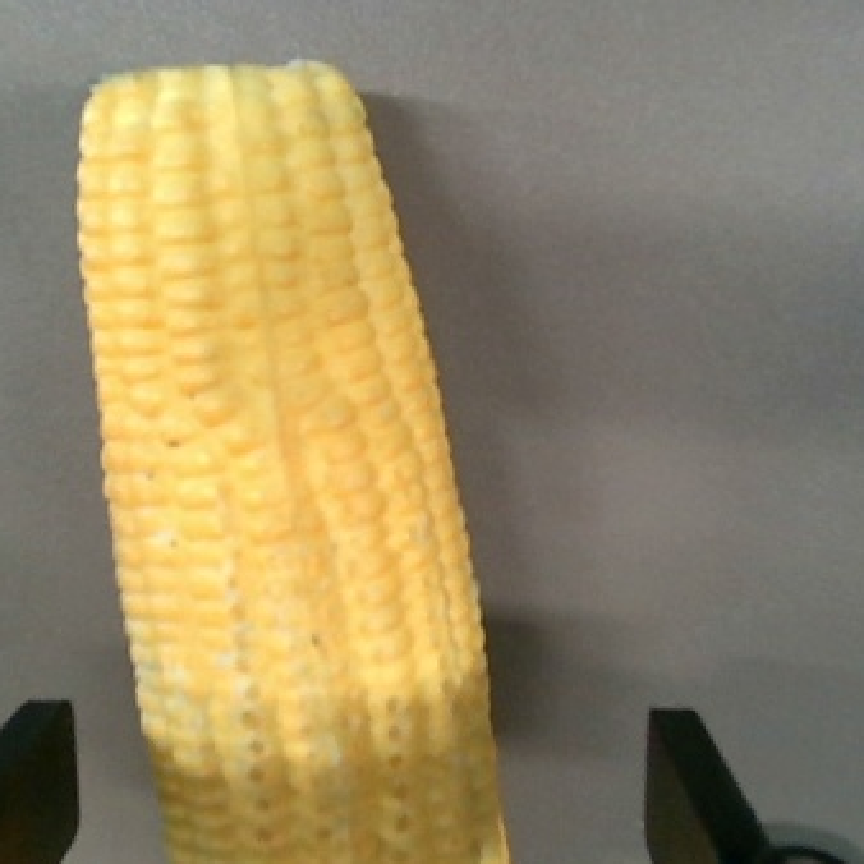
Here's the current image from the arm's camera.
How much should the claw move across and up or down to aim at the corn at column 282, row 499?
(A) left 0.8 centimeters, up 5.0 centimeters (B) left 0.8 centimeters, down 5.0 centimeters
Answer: (A) left 0.8 centimeters, up 5.0 centimeters
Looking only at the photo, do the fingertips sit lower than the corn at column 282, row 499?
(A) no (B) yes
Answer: (B) yes
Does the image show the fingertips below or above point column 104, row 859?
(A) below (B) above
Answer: (B) above
